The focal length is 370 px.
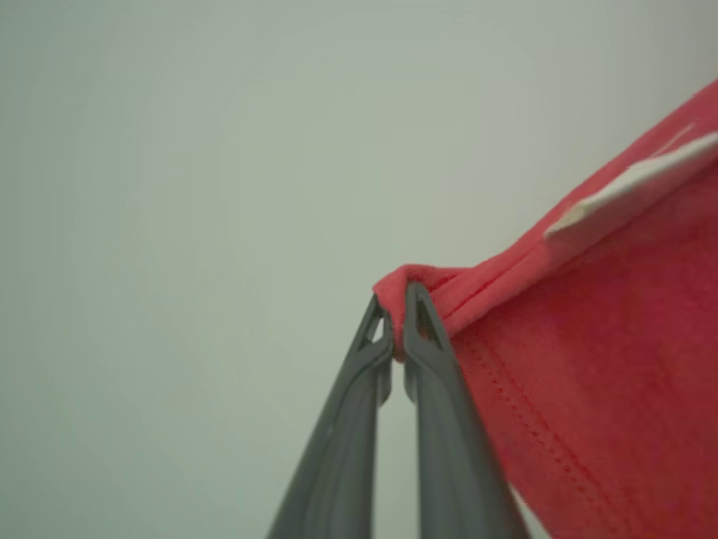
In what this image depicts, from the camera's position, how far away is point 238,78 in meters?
0.397

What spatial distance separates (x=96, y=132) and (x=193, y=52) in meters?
0.130

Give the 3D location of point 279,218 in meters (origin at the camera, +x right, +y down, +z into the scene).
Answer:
(-0.083, -0.054, 0.395)

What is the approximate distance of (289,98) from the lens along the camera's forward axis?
39.6 centimetres

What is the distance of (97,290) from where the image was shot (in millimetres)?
391

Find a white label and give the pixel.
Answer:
(630, 188)

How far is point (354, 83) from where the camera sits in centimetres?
39.3

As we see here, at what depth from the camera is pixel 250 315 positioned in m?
0.400

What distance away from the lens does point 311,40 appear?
1.298 ft

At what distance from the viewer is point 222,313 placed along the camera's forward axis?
40.0cm

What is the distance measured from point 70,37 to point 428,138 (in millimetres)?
389

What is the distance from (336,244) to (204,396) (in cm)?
22.6

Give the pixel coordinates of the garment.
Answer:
(660,359)

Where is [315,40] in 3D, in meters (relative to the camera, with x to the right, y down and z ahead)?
(-0.046, -0.244, 0.396)

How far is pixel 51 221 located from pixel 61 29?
201mm

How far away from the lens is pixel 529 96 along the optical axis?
38.6 centimetres
